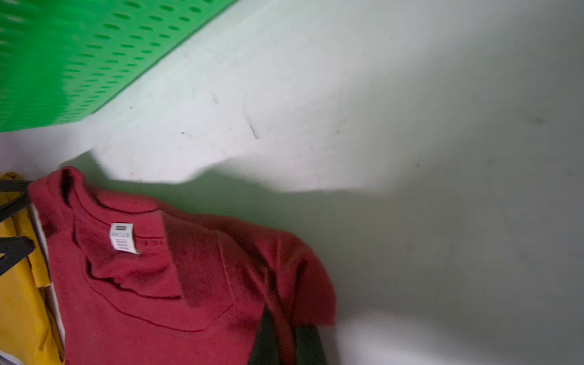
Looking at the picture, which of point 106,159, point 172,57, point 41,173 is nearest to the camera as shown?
point 172,57

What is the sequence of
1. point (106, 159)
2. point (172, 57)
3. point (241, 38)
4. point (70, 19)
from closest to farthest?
1. point (70, 19)
2. point (241, 38)
3. point (172, 57)
4. point (106, 159)

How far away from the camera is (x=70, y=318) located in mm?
206

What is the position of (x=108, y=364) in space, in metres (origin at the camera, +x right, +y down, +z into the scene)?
(-0.154, 0.142, 0.187)

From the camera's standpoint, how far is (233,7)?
0.356 ft

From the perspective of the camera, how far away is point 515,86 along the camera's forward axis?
0.072 metres

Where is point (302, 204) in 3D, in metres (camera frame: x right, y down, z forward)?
(0.005, 0.010, 0.108)

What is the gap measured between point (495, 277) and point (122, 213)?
0.640 ft

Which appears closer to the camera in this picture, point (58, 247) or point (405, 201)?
point (405, 201)

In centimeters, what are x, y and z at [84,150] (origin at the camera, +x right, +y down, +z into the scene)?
(-17.5, -2.5, 18.6)

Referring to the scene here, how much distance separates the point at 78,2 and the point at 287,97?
7.6 centimetres

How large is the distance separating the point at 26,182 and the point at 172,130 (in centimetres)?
21.8

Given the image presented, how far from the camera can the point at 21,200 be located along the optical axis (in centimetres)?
22.3

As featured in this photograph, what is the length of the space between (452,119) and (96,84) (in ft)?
0.559

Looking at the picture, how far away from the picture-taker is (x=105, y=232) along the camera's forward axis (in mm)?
160

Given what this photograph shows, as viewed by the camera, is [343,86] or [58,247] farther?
[58,247]

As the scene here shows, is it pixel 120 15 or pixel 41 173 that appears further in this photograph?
pixel 41 173

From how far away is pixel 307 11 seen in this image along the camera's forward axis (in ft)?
0.311

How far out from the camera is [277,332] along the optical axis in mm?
79

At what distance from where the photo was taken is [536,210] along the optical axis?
2.94 inches

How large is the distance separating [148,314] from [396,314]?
0.502 feet

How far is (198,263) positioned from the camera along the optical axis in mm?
115

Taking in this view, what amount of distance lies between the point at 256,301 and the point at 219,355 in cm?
5.1
